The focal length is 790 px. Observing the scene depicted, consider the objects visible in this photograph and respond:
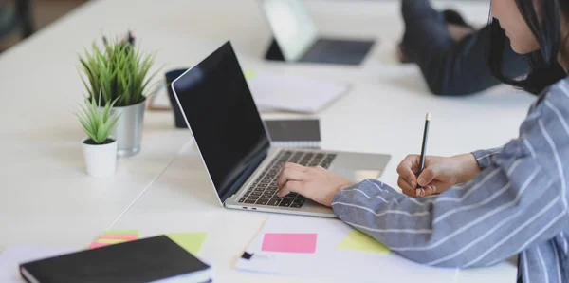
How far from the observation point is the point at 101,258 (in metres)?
1.03

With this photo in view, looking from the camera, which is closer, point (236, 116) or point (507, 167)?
point (507, 167)

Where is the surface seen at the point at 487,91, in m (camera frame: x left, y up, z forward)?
(-0.49, 0.12, 1.92)

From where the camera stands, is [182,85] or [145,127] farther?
[145,127]

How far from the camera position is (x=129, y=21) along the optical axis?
248 cm

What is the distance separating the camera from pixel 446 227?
107cm

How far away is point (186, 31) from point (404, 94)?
2.59 feet

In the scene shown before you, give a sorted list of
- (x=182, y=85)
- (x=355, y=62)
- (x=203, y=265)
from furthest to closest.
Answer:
(x=355, y=62) > (x=182, y=85) > (x=203, y=265)

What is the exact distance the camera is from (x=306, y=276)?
107 cm

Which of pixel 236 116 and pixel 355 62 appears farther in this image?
pixel 355 62

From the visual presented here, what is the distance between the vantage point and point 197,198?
4.35 ft

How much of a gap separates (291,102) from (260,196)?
21.2 inches

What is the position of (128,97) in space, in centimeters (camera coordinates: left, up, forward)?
(30, 8, 150)

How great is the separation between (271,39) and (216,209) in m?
1.00

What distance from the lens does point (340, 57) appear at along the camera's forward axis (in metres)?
2.19

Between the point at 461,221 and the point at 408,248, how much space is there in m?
0.08

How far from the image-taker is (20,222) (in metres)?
1.24

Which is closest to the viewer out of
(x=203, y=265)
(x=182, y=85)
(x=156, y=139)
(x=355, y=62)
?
(x=203, y=265)

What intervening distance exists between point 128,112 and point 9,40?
3.67 meters

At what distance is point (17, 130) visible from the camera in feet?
5.40

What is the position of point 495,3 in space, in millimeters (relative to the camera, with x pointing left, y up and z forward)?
(-316, 207, 1186)

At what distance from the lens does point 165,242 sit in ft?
3.56

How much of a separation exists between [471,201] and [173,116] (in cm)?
84
